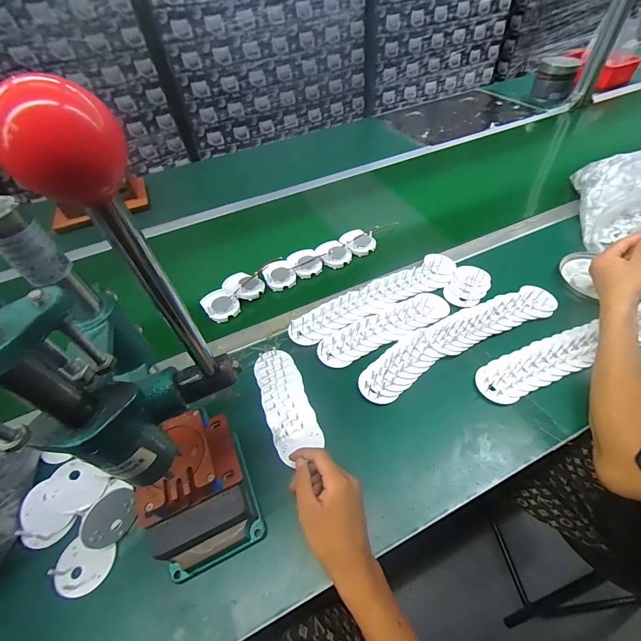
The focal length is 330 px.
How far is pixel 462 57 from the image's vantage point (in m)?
2.187

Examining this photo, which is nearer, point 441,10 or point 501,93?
point 501,93

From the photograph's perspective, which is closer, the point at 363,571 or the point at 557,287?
the point at 363,571

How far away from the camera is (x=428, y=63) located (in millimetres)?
2121

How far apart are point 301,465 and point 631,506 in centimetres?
55.6

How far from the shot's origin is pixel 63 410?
0.189 meters

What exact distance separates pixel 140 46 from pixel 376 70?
1.349 m

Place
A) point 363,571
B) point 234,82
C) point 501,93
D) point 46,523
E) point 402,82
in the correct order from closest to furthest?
point 363,571 → point 46,523 → point 501,93 → point 234,82 → point 402,82

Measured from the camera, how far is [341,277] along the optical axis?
726 millimetres

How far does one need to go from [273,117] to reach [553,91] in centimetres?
149.0

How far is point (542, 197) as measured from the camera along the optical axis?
1382 millimetres

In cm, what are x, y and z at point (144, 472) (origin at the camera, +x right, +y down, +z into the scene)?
(-13.5, 11.6, 25.3)

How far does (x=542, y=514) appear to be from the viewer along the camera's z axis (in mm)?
632

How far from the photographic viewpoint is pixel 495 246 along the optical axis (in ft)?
2.234

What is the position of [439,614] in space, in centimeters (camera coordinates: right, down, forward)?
(31.6, 78.2, 87.7)

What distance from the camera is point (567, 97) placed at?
3.816 feet

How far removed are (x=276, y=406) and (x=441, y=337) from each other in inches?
11.02

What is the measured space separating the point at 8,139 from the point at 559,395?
1.982 feet

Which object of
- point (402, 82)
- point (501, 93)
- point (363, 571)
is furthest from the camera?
point (402, 82)

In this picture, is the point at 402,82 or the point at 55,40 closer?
the point at 55,40

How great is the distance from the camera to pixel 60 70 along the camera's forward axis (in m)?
1.250

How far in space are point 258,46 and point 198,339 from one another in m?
2.106

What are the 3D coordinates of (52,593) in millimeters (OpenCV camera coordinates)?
(-287, 292, 353)
